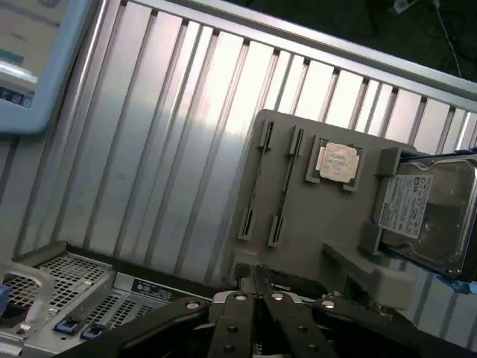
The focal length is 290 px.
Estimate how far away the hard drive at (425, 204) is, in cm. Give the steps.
Physical size ~ 11.0 cm
Edge pixels: (425, 156), (425, 268)
Size in the image = 268 - 156 = 112 px
Distance = focal length * physical size / size in the image = 290 * 11.0 / 112 = 28.5 cm
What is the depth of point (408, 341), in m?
0.08
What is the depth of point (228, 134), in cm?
36.5
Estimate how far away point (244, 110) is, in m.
0.36
